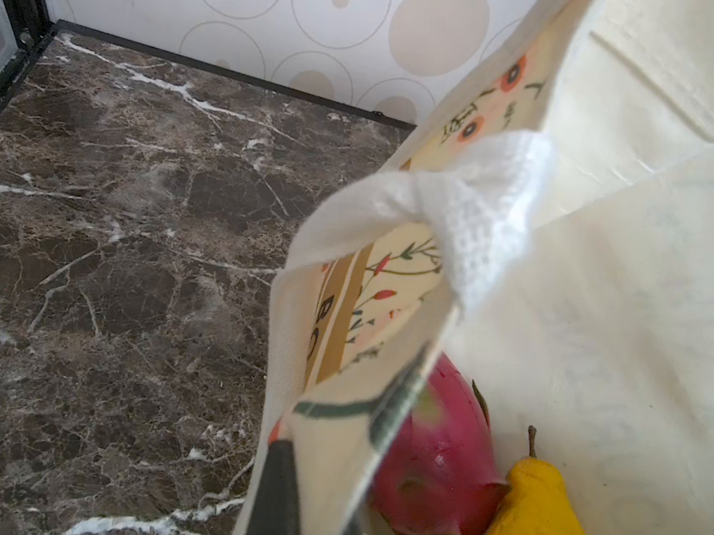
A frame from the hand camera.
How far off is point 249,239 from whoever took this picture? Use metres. Roughly 0.366 metres
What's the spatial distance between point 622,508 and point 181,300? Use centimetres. Roughly 30.6 centimetres
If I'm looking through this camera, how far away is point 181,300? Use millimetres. Roughly 320 millimetres
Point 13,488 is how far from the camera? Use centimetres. Roughly 23.5 centimetres
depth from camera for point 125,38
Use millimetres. Roughly 422 millimetres
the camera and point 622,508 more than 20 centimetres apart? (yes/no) Yes
